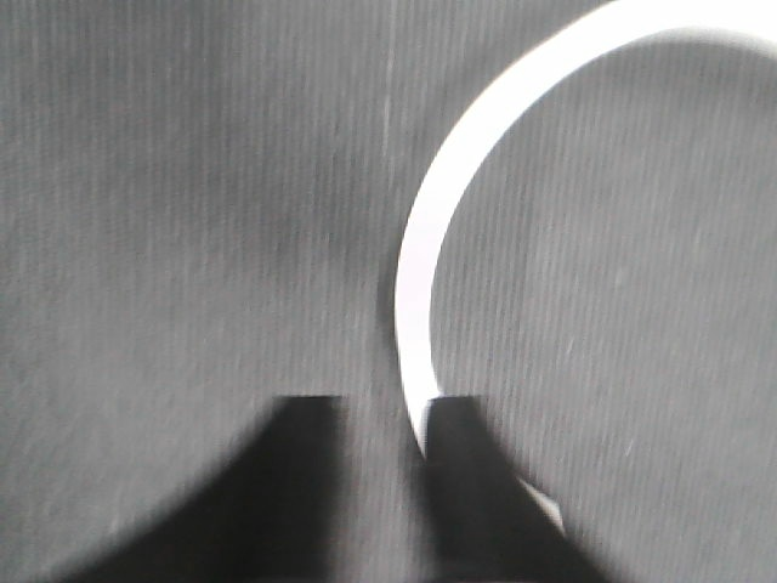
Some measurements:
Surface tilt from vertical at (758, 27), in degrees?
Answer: 75 degrees
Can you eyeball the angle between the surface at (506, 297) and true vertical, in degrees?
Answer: 90 degrees
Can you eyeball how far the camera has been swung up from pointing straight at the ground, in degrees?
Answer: 13 degrees
